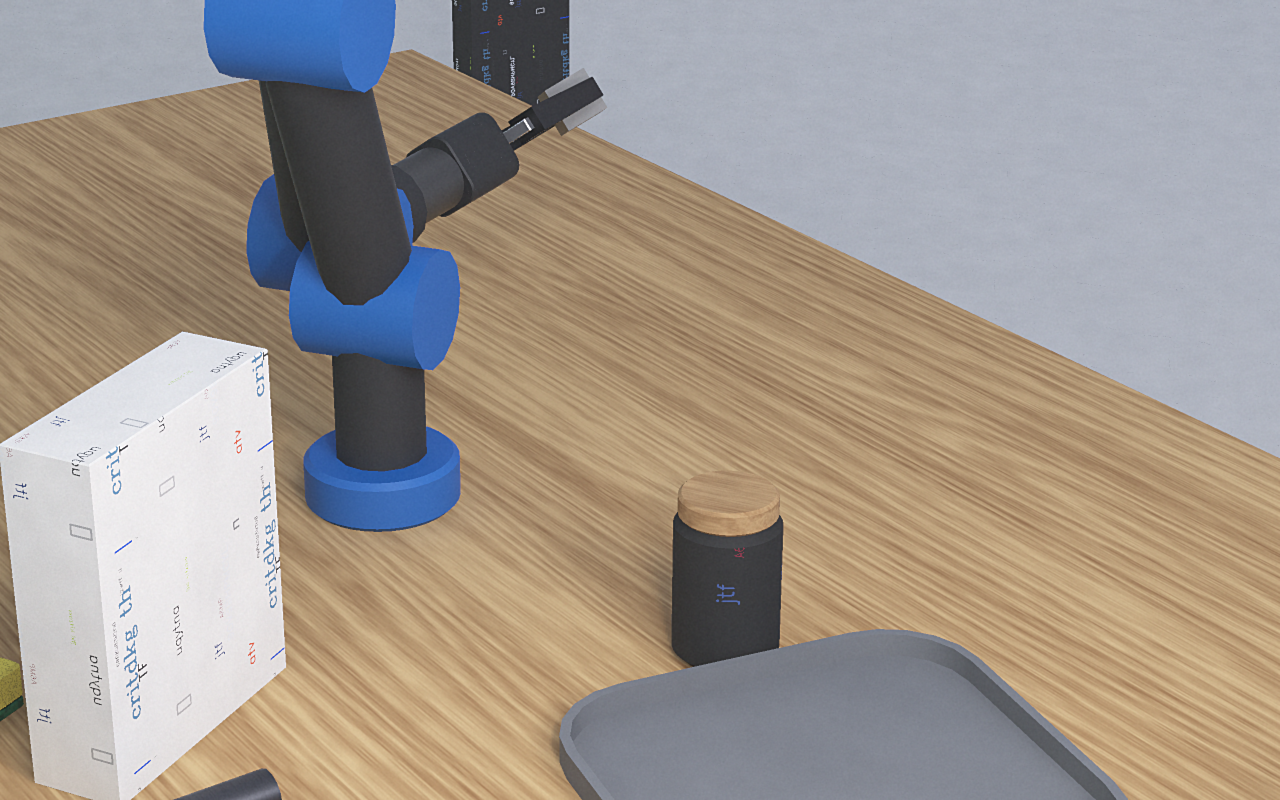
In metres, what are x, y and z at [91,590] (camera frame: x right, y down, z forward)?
(-0.281, 0.098, 1.316)

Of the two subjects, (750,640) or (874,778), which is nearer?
(874,778)

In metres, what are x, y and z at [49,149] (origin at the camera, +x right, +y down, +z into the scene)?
(-0.538, -0.228, 2.339)

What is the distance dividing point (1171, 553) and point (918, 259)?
2250 mm

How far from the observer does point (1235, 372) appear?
3.494 meters

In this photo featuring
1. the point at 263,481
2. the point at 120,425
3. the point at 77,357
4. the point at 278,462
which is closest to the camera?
the point at 120,425

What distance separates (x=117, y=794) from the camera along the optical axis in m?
1.366

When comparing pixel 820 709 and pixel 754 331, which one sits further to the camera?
pixel 754 331

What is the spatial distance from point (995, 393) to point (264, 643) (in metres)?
0.630

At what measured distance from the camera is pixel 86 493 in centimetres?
129.2

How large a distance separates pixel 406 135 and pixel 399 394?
77.8cm

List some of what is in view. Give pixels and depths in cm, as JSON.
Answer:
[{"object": "jar", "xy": [726, 567], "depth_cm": 146.4}]

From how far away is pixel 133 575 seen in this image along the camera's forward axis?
133.9cm

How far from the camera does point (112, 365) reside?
1899mm

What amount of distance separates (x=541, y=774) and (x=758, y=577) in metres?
0.174

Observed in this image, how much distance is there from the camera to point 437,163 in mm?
1774

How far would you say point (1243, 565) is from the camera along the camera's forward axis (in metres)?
1.627

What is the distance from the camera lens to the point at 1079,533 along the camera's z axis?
1.665 metres
